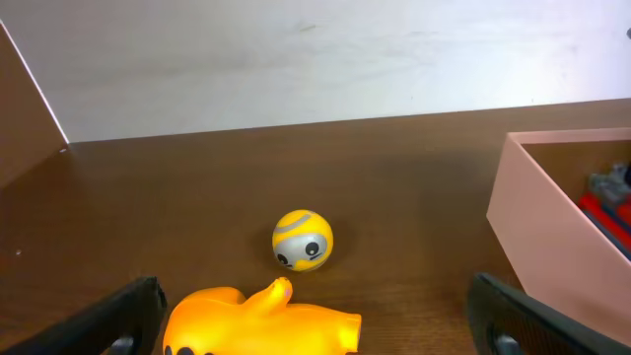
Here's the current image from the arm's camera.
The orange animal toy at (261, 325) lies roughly 14.4 cm from the fingertips.
